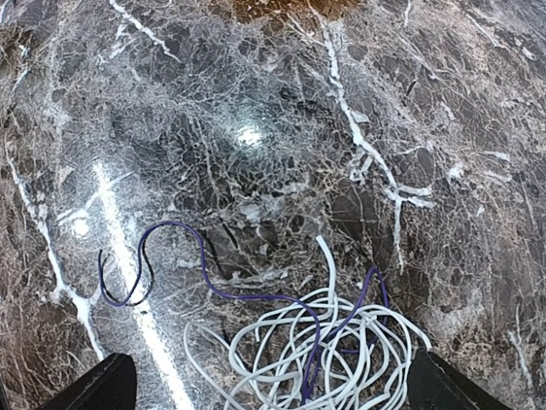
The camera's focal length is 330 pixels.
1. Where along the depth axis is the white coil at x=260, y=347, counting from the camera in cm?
17.6
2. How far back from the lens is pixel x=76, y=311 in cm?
19.2
